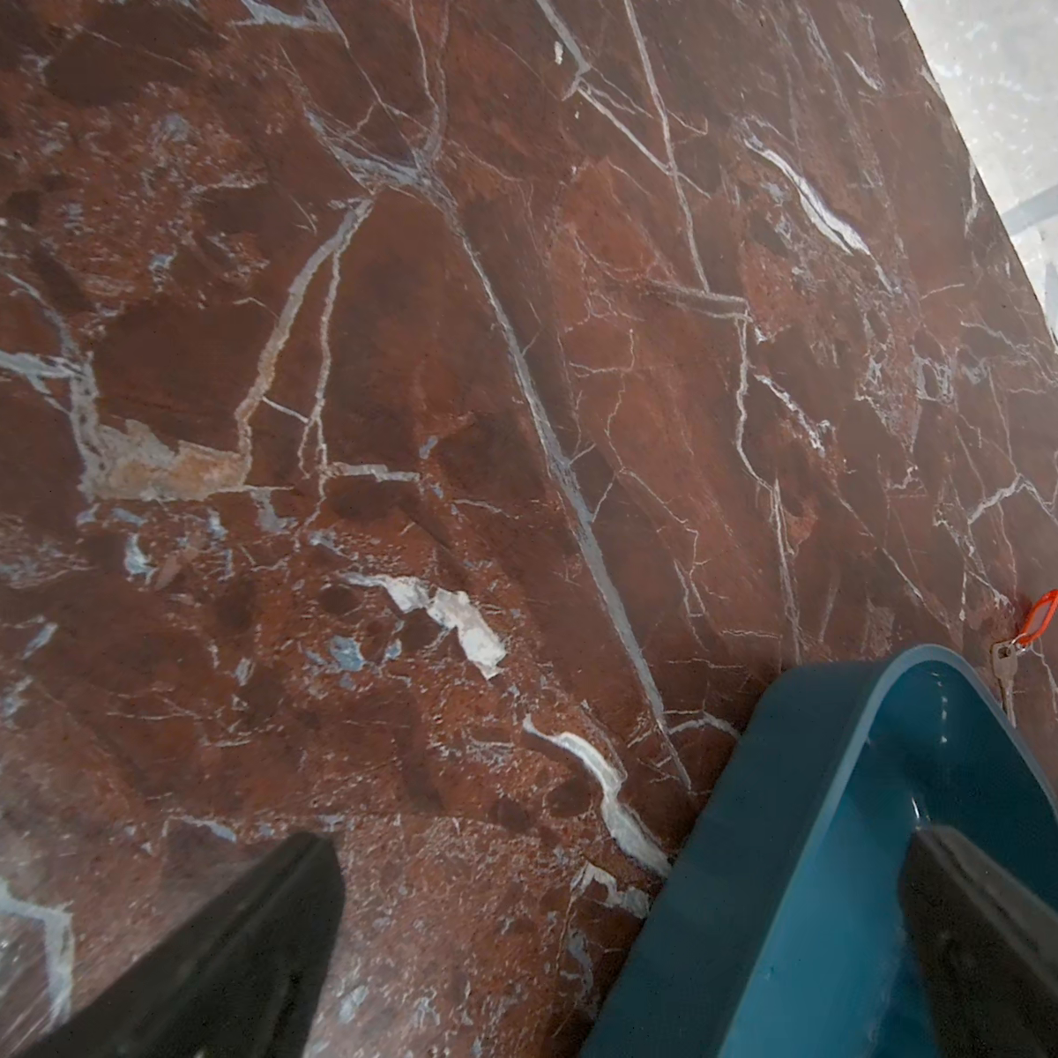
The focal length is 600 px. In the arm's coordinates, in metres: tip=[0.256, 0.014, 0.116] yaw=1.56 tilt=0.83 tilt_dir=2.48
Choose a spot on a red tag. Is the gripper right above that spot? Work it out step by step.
Red tag: at (1042, 611)
Spot straight below the gripper: (429, 751)
Offset right in the picture ≈ 0.390 m
Offset up in the picture ≈ 0.045 m
Picture right, in the arm's axes = (cos(yaw), sin(yaw)) = (cos(1.56), sin(1.56)) = (0.011, 1.000)
Picture up, in the arm's axes = (-sin(yaw), cos(yaw)) = (-1.000, 0.011)
Move = offset right * picture right + offset up * picture up = 0.390 * (0.011, 1.000) + 0.045 * (-1.000, 0.011) = (-0.041, 0.390) m
Goal = tip + move = (0.256, 0.014) + (-0.041, 0.390) = (0.215, 0.404) m
Length of the move = sqrt((-0.041)^2 + 0.390^2) = 0.392 m
Lined up (within 0.02 m)? 0.392 >= 0.02, so no
